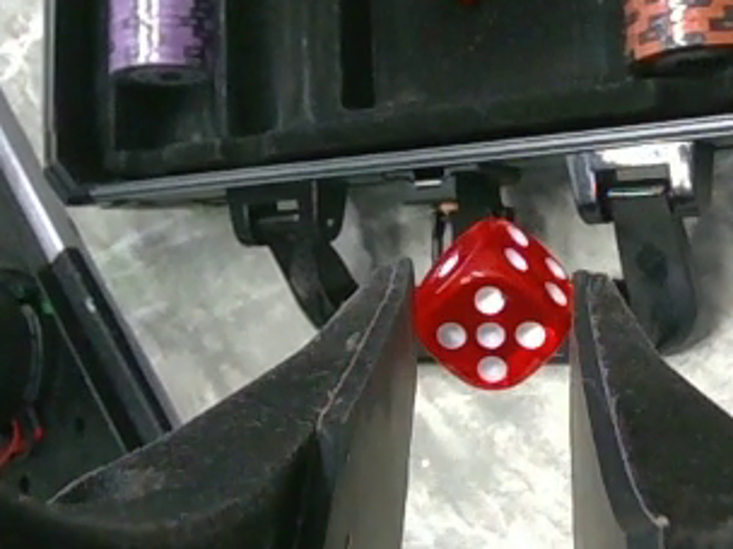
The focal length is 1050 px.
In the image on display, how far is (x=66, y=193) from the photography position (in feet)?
1.253

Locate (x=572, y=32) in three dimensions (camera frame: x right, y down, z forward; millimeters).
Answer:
(63, -74, 310)

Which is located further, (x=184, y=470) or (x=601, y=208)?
(x=601, y=208)

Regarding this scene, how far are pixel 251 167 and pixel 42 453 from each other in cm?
18.0

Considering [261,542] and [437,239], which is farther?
[437,239]

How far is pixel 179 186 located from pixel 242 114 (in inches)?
1.54

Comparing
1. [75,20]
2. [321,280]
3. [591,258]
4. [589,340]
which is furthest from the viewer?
[75,20]

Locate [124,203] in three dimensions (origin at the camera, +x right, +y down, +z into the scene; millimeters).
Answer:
(-83, -26, 382)

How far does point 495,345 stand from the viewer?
0.146 meters

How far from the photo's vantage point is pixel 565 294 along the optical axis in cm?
14.5

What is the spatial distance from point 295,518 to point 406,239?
0.279 metres

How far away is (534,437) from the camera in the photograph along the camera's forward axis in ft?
1.091

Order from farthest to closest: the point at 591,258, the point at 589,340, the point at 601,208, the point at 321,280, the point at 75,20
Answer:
1. the point at 75,20
2. the point at 321,280
3. the point at 591,258
4. the point at 601,208
5. the point at 589,340

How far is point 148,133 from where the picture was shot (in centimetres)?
39.8

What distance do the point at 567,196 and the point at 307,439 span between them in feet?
0.792

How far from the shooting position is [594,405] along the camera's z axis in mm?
94

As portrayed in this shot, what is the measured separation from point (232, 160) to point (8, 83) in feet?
0.592

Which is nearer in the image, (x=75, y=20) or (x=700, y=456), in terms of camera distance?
(x=700, y=456)

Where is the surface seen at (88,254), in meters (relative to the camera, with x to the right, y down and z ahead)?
(-0.112, -0.010, 0.454)

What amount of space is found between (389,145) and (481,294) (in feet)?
0.576

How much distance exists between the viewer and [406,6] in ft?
1.140

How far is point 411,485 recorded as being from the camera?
360mm

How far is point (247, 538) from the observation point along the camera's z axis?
6.5 cm
